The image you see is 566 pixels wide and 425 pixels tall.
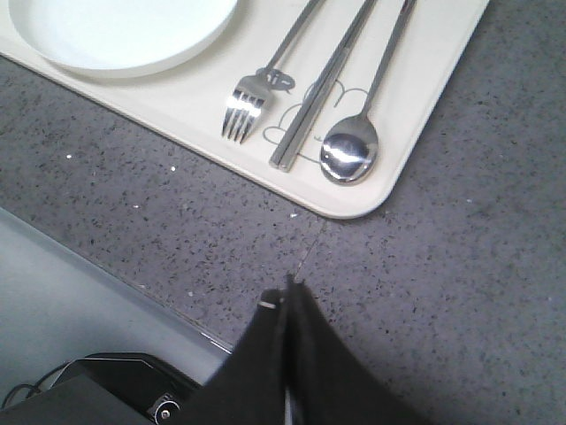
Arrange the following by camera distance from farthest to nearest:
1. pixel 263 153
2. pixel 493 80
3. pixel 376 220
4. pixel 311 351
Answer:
pixel 493 80, pixel 263 153, pixel 376 220, pixel 311 351

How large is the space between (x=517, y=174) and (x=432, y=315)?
0.373ft

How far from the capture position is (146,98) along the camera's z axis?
0.319 m

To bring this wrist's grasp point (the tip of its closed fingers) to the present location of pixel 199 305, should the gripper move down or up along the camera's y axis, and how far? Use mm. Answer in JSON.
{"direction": "down", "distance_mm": 29}

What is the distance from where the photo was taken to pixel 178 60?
32.4cm

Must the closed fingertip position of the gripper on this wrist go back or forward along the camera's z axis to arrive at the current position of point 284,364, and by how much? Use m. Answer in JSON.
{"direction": "back", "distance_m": 0.033}

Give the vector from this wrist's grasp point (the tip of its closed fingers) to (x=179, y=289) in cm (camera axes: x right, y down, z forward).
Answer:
(-6.3, 2.0, 14.4)

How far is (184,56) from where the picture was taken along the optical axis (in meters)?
0.325

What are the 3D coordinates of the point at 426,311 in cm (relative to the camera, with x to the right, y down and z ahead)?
(8.4, 6.3, 25.2)

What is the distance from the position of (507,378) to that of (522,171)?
0.132 meters

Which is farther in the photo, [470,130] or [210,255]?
[470,130]

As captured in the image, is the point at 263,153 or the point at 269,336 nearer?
the point at 269,336

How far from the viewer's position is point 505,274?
0.259 metres

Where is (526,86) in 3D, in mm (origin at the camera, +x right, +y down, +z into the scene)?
(178, -84, 318)

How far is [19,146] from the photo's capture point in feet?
1.004

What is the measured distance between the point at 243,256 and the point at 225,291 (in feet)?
0.078

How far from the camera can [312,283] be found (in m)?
0.260

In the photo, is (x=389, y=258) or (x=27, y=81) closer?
(x=389, y=258)

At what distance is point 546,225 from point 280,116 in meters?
0.185

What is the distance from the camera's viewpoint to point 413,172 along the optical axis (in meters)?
0.291

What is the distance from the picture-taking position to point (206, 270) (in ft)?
0.870

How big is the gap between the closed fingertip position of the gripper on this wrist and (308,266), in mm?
149

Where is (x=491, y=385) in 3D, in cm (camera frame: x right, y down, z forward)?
(11.3, 9.8, 23.5)

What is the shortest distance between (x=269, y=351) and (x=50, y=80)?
12.80 inches

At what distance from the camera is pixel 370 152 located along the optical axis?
288 mm

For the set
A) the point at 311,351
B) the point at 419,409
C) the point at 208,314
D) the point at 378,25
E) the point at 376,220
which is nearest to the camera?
the point at 311,351

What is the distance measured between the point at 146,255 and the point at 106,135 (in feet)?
0.320
